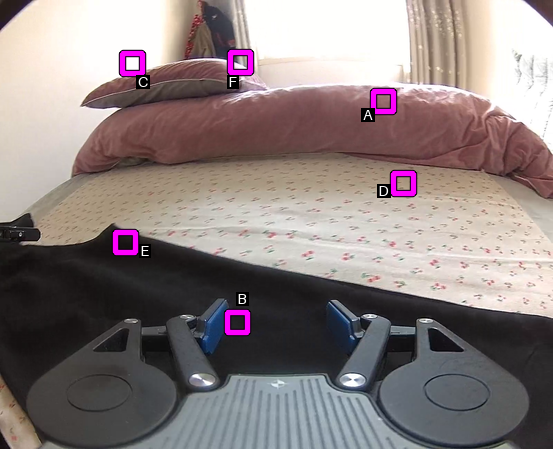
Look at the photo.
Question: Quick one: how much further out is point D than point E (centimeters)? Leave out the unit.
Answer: 15

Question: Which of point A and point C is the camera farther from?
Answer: point C

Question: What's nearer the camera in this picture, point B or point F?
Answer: point B

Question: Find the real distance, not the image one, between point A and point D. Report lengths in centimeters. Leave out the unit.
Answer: 24

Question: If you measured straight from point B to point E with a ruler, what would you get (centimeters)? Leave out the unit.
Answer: 22

